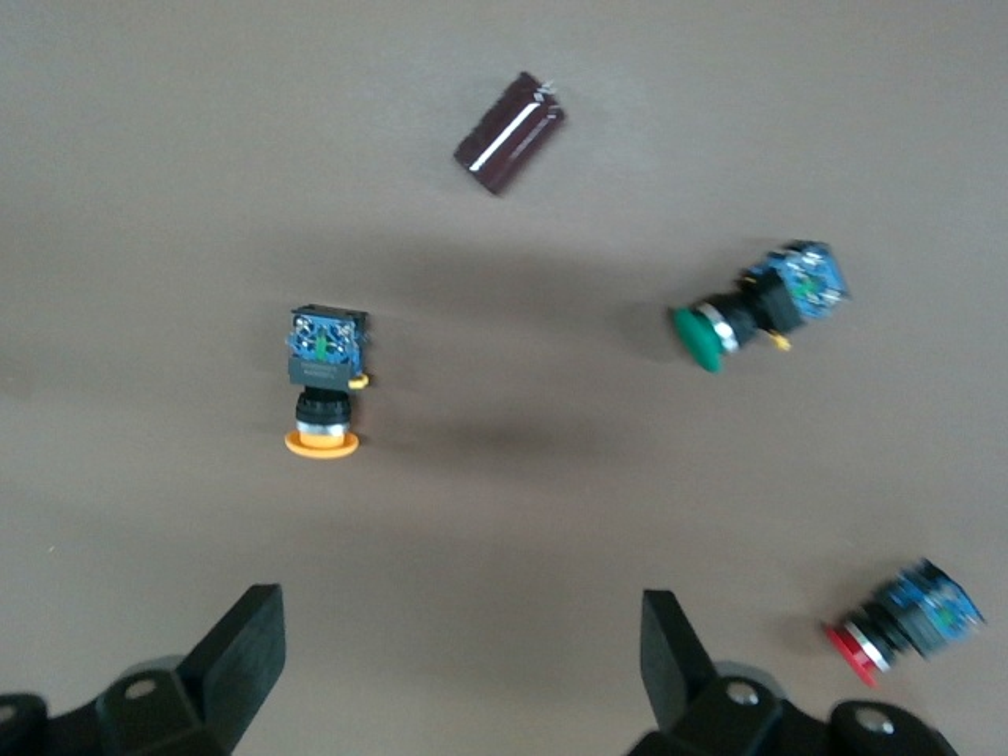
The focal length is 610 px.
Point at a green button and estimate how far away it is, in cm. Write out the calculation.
Location: (753, 307)
Edge pixels: (688, 352), (836, 266)
Apparent size = √((836 - 688)² + (352 - 266)²) = 171 px
True size ≈ 8.1 cm
Distance = focal length · true size / apparent size = 610 · 8.1 / 171 = 28.9 cm
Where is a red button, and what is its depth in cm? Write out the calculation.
Location: (889, 624)
Edge pixels: (849, 662), (958, 585)
Apparent size = √((958 - 849)² + (662 - 585)²) = 133 px
True size ≈ 7.6 cm
Distance = focal length · true size / apparent size = 610 · 7.6 / 133 = 34.9 cm
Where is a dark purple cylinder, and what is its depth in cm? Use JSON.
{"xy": [511, 133], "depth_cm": 28.2}
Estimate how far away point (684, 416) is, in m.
0.347
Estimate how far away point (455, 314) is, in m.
0.334
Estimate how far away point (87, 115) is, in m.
0.309
